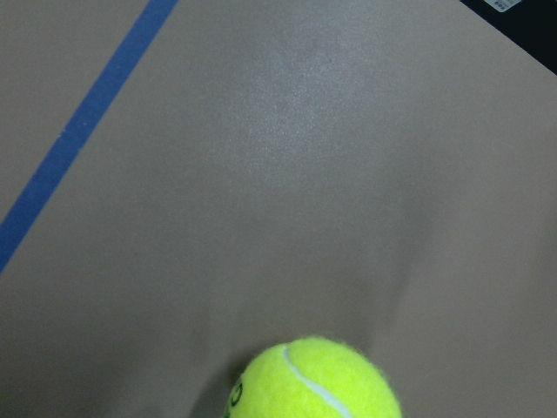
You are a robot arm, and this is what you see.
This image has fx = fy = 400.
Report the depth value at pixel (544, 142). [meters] 0.232 meters.
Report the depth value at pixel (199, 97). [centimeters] 18.3 centimeters.
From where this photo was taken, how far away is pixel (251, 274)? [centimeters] 18.5 centimeters.
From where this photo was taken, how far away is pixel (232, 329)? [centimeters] 18.1 centimeters.
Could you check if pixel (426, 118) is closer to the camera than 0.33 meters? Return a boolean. True
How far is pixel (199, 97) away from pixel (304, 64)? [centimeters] 5.4 centimeters.
